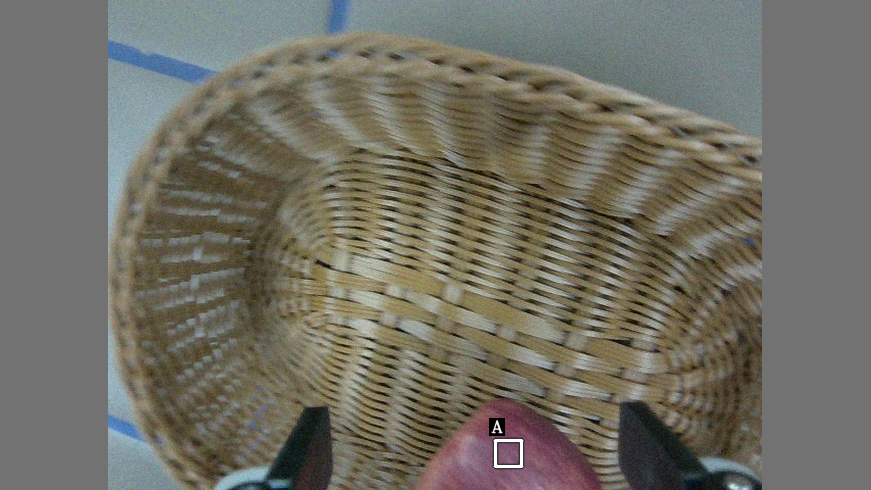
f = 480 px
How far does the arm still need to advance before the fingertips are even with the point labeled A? 4.0 centimetres
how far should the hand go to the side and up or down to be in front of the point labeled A right by 1.9 centimetres; down by 3.7 centimetres
